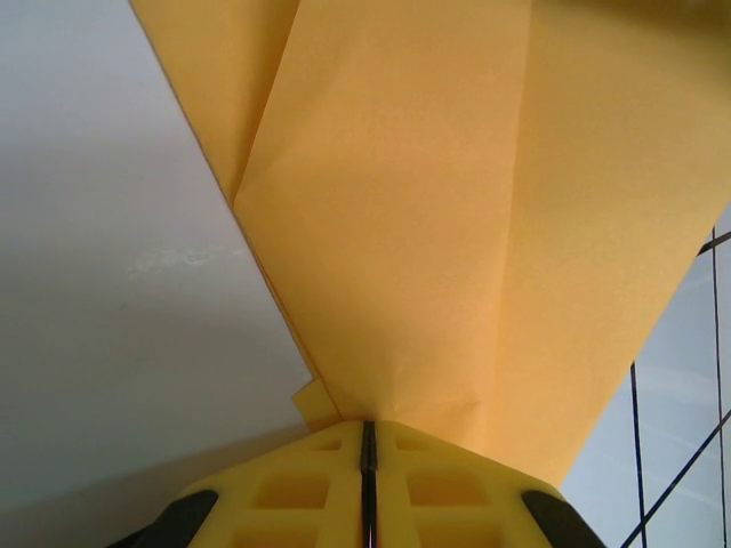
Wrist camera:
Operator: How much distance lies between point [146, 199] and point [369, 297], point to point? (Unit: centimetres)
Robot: 4.3 centimetres
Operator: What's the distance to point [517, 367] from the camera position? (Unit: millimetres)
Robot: 106 millimetres
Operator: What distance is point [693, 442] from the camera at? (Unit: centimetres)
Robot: 22.0 centimetres
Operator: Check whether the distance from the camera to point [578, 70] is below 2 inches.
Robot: no
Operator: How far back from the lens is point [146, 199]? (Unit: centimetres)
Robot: 7.0 centimetres
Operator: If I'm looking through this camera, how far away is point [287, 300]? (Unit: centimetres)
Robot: 8.6 centimetres
